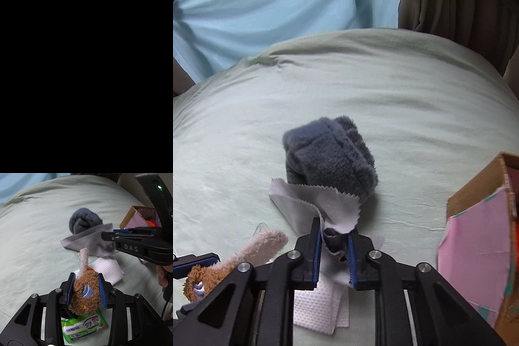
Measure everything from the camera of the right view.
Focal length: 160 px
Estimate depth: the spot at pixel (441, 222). Roughly 0.140 metres.
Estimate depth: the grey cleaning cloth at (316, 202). Roughly 0.123 metres.
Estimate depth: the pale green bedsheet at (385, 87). Roughly 0.231 metres.
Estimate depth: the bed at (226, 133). Roughly 0.224 metres.
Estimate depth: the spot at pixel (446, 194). Roughly 0.152 metres.
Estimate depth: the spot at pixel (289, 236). Roughly 0.146 metres.
